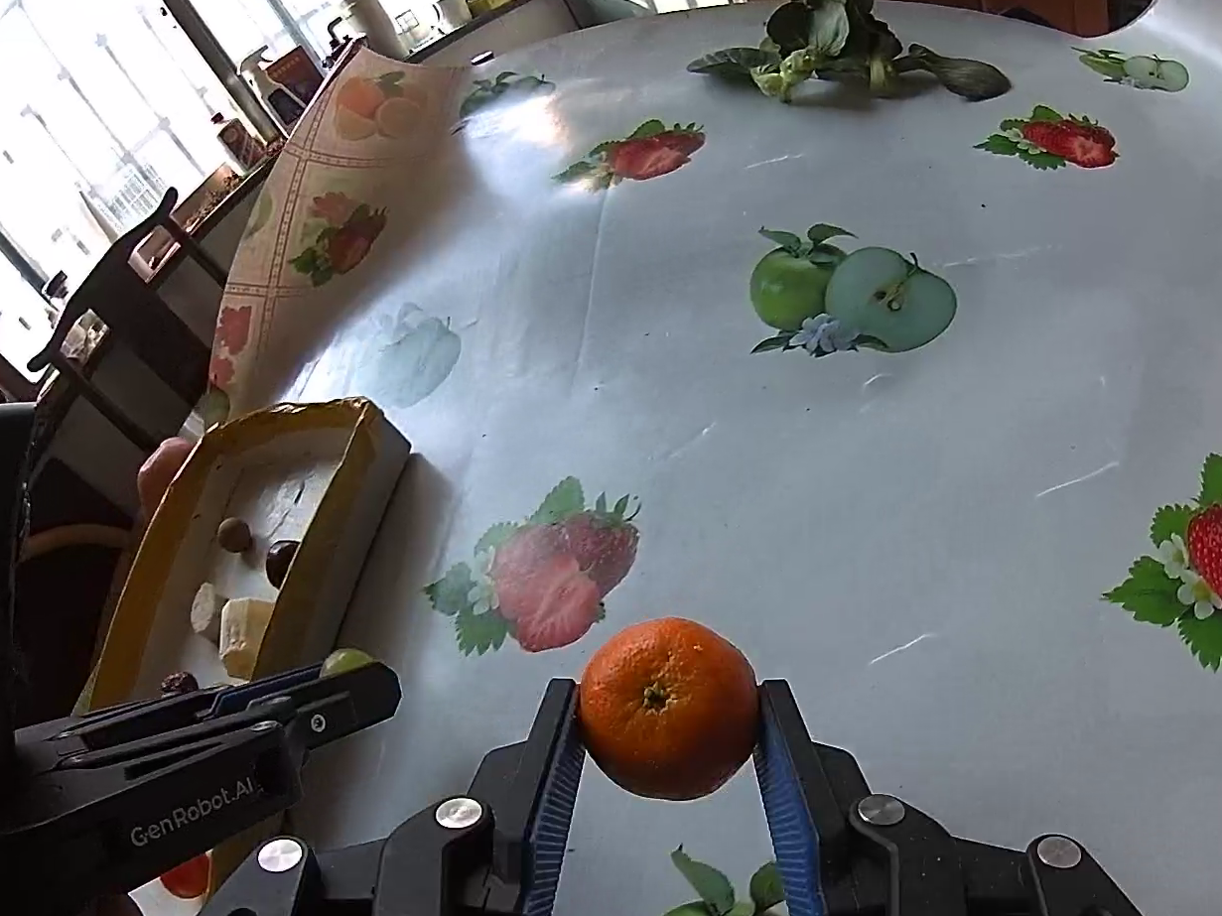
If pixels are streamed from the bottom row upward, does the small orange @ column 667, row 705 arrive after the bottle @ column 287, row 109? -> No.
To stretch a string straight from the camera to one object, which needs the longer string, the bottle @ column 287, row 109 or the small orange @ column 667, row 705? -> The bottle.
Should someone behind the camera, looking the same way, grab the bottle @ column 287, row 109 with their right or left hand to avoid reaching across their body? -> Left.
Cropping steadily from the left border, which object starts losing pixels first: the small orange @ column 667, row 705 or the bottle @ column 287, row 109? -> The bottle.
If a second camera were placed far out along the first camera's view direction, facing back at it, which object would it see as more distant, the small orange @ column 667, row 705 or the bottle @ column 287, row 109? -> The small orange.
